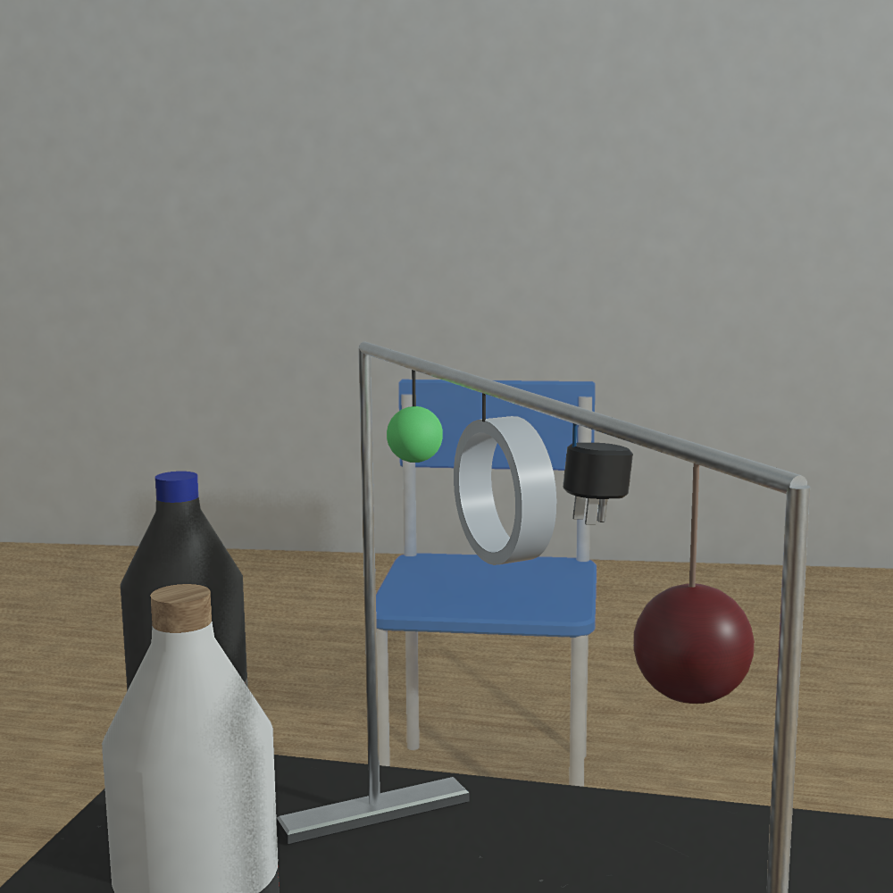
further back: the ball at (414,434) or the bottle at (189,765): ball
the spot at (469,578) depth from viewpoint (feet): 8.5
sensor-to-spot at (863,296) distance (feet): 12.9
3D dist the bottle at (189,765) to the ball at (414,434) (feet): 1.0
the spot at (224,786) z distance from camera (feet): 2.0
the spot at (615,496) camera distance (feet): 2.2
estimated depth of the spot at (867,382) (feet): 13.1
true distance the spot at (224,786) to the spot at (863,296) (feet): 12.1
